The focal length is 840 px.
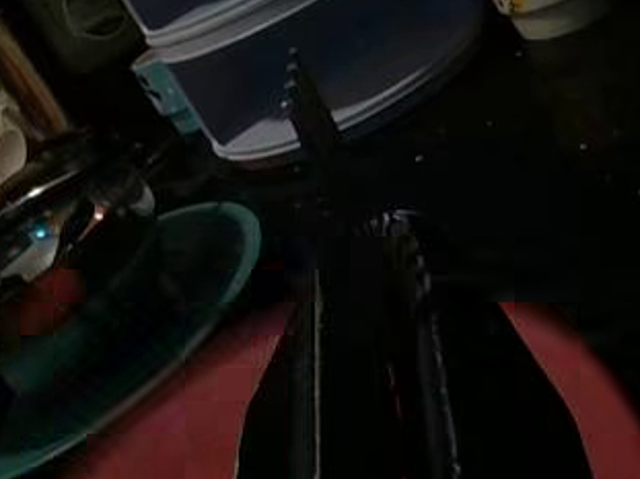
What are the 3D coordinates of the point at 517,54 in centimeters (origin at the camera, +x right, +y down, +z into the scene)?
(12.5, -11.8, 51.9)

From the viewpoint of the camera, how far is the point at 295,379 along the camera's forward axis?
7.8 centimetres

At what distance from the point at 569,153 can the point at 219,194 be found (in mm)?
264

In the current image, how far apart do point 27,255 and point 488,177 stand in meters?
0.233

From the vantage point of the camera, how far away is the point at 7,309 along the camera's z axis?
385 mm

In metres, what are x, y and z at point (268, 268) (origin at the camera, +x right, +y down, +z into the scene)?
(-0.026, 0.013, 0.424)

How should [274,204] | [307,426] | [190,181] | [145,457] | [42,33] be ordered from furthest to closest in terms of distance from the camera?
[42,33] > [190,181] > [274,204] > [145,457] > [307,426]

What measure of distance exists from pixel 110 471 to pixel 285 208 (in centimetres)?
20.3

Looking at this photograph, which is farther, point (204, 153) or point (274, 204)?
point (204, 153)

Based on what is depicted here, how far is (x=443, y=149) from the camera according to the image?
461 mm

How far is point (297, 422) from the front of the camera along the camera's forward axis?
0.240 feet

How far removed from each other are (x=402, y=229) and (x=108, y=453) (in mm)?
273

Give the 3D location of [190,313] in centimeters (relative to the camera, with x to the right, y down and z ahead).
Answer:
(-6.4, 3.5, 41.6)

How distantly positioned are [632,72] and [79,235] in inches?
11.50

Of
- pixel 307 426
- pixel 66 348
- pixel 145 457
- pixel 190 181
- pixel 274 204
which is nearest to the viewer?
pixel 307 426

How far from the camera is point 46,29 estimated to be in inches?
30.14

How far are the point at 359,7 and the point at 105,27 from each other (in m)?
0.323

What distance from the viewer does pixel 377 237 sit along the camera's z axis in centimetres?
9.5

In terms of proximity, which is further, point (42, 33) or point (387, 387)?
point (42, 33)

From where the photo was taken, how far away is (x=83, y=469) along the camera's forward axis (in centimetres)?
33.6

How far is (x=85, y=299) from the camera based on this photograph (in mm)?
414

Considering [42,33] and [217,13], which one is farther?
[42,33]

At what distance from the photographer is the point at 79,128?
0.802m
